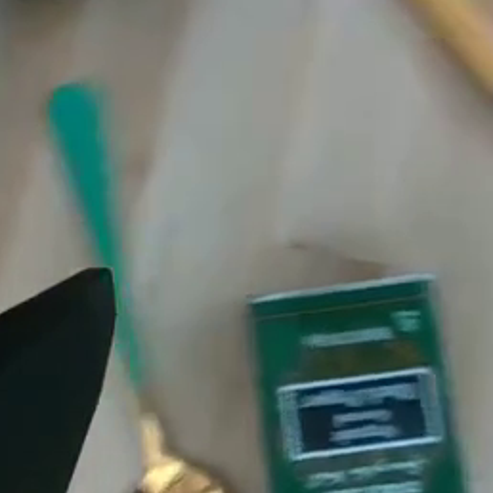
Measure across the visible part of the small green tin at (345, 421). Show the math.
Physical span ≈ 5.4 cm
Opposite edges: (264, 432), (450, 407)
Apparent span = √((450 - 264)² + (432 - 407)²) = 188 px
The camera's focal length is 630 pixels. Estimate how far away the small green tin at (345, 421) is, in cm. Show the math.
Distance from the camera = focal length × physical span / apparent span = 630 × 5.4 / 188 = 18.1 cm
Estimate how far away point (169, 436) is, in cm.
21.0
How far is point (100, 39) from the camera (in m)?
0.24
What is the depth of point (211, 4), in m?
0.24
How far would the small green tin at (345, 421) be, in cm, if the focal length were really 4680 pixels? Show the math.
Distance from the camera = focal length × physical span / apparent span = 4680 × 5.4 / 188 = 134.4 cm
